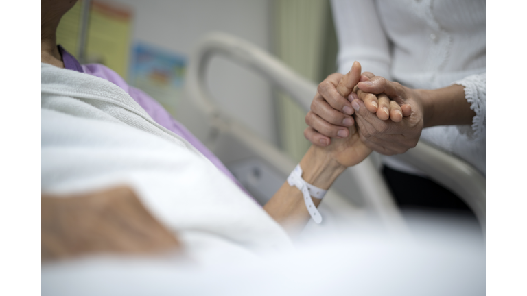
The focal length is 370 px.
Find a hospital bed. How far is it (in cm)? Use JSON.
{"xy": [278, 164], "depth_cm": 77.8}
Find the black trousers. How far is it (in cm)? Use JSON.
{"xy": [423, 194], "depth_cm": 64.6}
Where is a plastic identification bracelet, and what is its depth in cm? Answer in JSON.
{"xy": [307, 192], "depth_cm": 54.2}
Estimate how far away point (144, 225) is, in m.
0.28
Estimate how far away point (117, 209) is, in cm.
27.7
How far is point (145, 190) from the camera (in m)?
0.29
